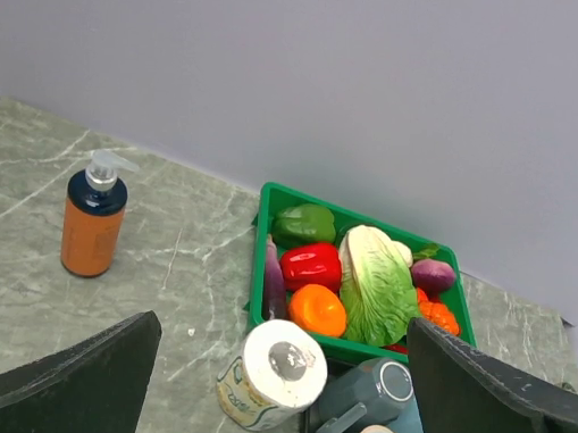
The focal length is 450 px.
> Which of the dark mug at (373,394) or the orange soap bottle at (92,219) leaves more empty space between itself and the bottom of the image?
the orange soap bottle
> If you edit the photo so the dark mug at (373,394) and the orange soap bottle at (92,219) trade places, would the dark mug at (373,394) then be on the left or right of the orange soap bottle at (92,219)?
left
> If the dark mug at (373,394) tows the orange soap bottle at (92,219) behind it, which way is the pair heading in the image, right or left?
right
